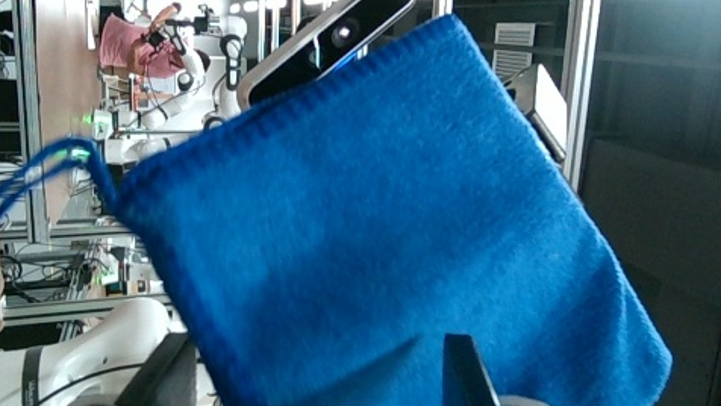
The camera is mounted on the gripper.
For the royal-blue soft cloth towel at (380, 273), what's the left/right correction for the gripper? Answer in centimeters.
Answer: Probably 1.7 cm right.
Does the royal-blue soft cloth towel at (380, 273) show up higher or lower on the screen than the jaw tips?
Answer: In the picture, the royal-blue soft cloth towel at (380, 273) appears higher than the jaw tips.
